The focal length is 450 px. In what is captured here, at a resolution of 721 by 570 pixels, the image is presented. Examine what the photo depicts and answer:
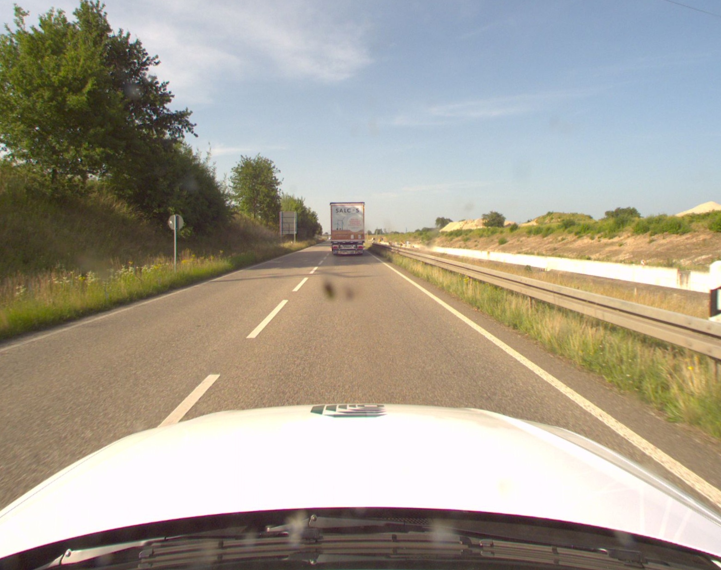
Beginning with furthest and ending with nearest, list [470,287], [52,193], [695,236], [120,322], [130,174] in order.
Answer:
[695,236], [130,174], [52,193], [470,287], [120,322]

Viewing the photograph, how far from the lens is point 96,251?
56.2 ft

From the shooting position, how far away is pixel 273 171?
66768mm

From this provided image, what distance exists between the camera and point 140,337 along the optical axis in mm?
7113

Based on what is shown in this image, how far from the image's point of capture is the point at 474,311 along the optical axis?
908cm

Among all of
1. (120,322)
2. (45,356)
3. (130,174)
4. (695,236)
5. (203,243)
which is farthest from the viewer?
(695,236)

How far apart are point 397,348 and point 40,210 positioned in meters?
17.4

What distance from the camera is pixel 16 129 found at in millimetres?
17075

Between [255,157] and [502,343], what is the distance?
69.1 meters

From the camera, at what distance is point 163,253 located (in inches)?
894

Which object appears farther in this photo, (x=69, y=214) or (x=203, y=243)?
(x=203, y=243)

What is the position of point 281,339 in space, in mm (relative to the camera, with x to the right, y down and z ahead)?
(-1200, 792, 6817)

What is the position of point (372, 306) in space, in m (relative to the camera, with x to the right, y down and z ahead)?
(0.23, 0.42, 9.94)

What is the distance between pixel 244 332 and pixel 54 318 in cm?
407

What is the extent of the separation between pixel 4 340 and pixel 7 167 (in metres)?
14.1

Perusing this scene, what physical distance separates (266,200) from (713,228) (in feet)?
200

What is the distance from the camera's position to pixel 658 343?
210 inches

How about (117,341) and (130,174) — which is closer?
(117,341)

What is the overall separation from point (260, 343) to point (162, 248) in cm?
1913

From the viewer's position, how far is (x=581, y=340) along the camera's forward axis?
5.78 m

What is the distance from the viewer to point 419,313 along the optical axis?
8.97 m

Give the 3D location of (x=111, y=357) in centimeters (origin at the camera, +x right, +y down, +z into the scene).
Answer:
(-338, 94, 606)
